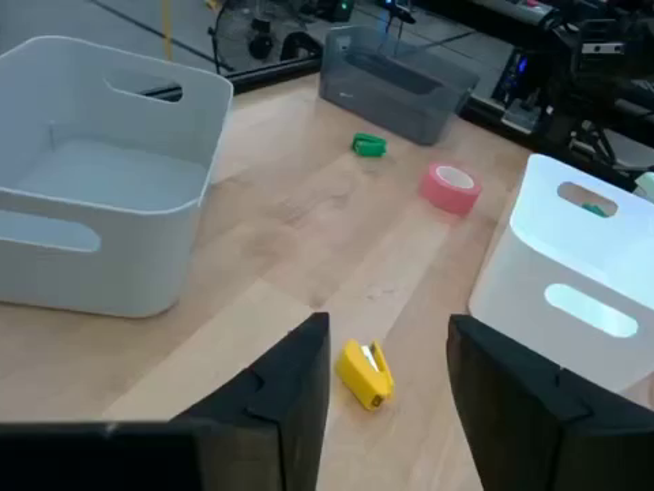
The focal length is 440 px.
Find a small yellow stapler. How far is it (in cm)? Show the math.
Position in the image: (361, 366)
Edge pixels: (345, 345), (389, 397)
Size in pixels = √((389 − 345)² + (397 − 345)²) = 68 px
True size ≈ 3.9 cm
Depth = focal length × true size ÷ size in pixels = 440 × 3.9 ÷ 68 = 25.2 cm
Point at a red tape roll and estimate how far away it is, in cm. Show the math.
Position in the image: (448, 186)
Edge pixels: (424, 176), (475, 201)
Size in pixels = √((475 − 424)² + (201 − 176)²) = 57 px
True size ≈ 5.9 cm
Depth = focal length × true size ÷ size in pixels = 440 × 5.9 ÷ 57 = 45.5 cm
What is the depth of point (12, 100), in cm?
28.0
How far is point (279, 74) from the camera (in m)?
0.601
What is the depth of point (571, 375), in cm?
7.3
